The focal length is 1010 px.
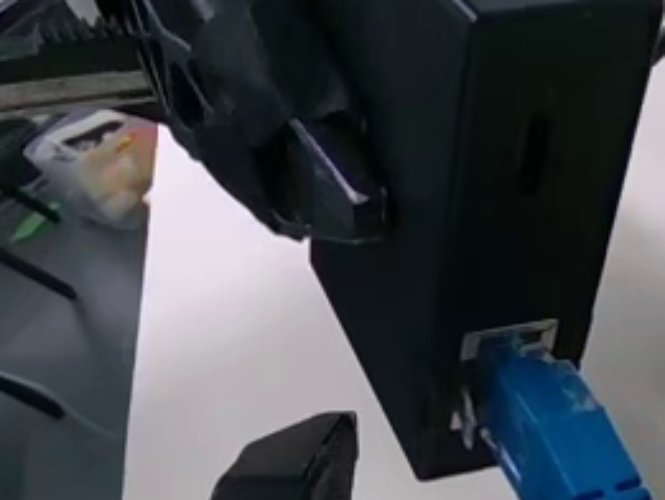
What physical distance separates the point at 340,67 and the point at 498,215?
0.030m

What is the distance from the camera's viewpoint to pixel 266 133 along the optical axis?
12.8 cm

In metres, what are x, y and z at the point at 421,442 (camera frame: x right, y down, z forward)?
(0.012, 0.025, 0.130)

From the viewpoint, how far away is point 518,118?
10.6 cm

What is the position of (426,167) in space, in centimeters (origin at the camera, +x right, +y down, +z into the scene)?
(1.1, -0.9, 11.3)

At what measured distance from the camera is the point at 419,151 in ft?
0.372

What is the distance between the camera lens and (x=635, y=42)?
10.4 centimetres

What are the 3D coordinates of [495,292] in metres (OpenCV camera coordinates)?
(0.019, 0.005, 0.118)

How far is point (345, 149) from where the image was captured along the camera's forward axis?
123 millimetres

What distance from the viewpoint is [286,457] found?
81 millimetres

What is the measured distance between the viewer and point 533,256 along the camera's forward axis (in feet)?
0.381

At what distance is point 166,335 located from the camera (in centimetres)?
37.6

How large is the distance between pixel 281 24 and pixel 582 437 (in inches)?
2.46

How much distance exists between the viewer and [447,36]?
0.104m
